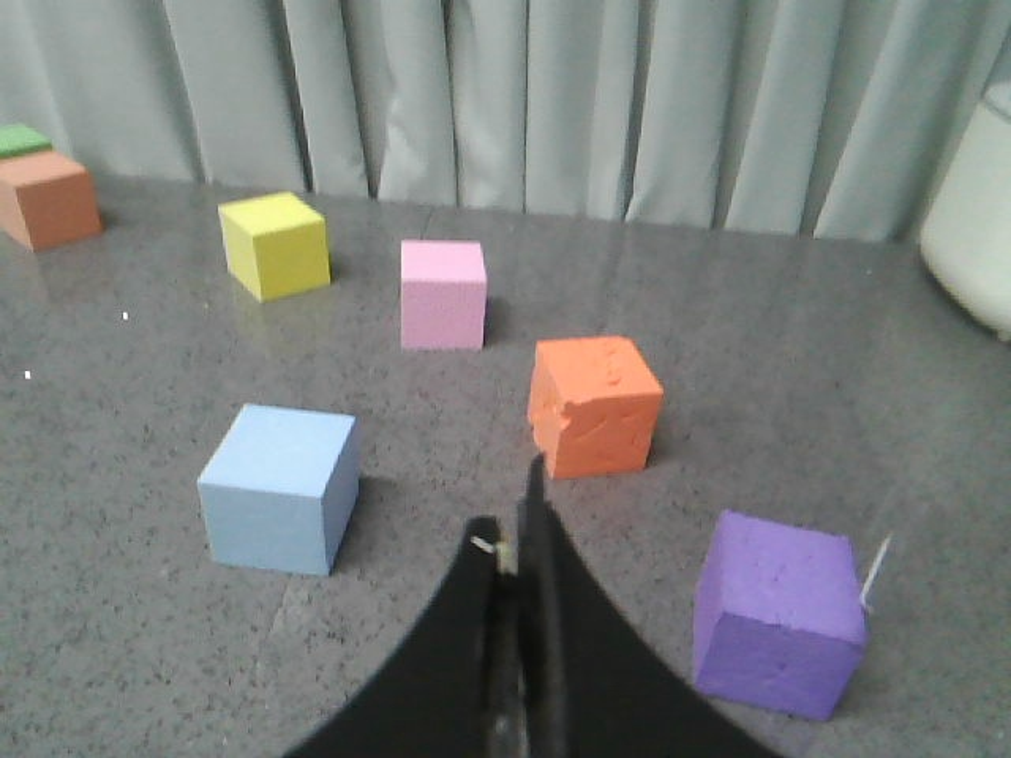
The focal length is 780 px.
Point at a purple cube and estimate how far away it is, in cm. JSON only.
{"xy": [781, 632], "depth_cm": 31.9}
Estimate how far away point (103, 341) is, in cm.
55.2
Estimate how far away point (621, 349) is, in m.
0.473
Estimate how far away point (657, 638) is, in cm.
37.6
